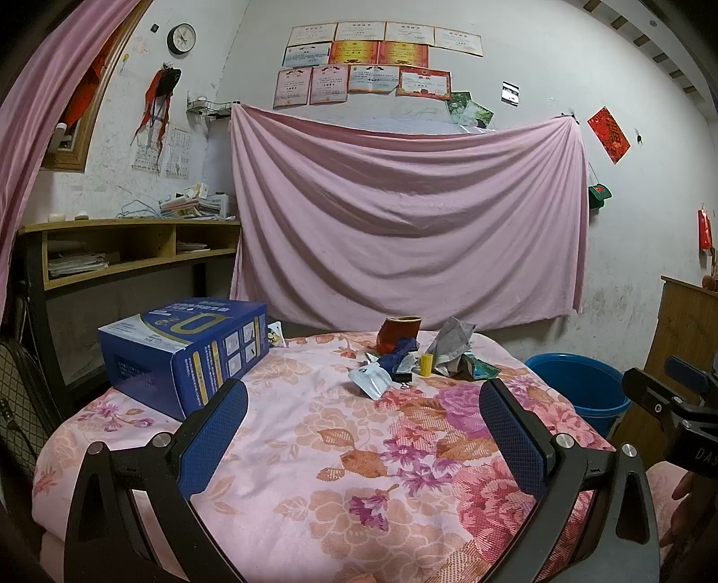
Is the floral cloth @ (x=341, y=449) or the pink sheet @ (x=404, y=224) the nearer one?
The floral cloth
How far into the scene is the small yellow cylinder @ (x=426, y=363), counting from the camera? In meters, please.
0.352 m
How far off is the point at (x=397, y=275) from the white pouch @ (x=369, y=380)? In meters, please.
0.989 m
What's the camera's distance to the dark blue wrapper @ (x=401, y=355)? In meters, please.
0.325 m
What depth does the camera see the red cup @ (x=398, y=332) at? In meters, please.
0.403 m
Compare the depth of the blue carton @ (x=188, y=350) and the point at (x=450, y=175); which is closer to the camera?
The blue carton @ (x=188, y=350)
